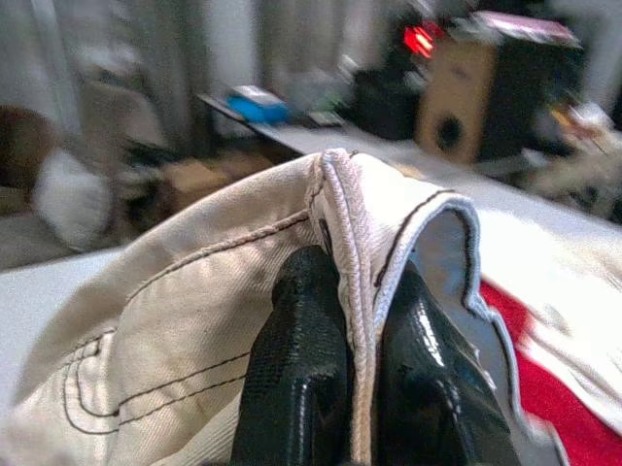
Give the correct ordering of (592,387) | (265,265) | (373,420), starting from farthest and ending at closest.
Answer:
(592,387) → (265,265) → (373,420)

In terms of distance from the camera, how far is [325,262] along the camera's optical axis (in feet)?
0.248

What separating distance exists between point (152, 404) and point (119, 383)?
0.018 meters

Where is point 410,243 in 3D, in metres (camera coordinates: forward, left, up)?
(0.071, -0.017, -0.002)

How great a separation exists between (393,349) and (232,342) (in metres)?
0.060

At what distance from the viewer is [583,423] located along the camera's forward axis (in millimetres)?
348

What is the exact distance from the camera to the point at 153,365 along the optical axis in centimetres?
11.3

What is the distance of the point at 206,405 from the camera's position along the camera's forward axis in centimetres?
10.4

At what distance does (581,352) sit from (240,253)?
42.3 cm

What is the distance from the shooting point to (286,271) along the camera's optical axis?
0.244 feet

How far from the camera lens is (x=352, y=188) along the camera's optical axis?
0.074 metres

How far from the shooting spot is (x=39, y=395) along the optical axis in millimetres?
144

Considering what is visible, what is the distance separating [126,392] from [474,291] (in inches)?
4.12

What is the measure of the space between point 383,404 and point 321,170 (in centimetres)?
4.4

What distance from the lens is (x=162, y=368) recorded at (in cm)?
11.1

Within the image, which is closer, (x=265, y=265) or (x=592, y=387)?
(x=265, y=265)

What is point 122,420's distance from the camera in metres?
0.113

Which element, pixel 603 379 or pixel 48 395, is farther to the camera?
pixel 603 379

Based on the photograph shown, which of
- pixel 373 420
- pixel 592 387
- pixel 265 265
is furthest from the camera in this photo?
pixel 592 387

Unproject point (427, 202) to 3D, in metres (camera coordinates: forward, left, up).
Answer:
(0.078, -0.023, 0.006)

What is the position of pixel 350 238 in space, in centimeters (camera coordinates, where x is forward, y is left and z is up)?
(6.8, -0.6, -0.1)

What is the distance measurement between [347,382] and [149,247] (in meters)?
0.091

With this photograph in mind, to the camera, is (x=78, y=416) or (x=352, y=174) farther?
(x=78, y=416)
